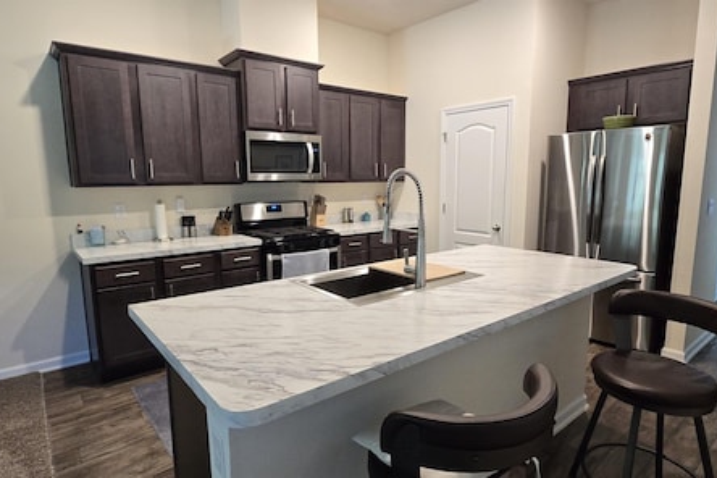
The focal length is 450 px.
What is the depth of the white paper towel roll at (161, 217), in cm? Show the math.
Edge pixels: (158, 199), (161, 241)
True size: about 32.5 cm
Size in the image = sqrt((161 - 158)^2 + (241 - 199)^2) = 42 px
Depth = focal length * true size / size in the image = 450 * 32.5 / 42 = 348.2 cm
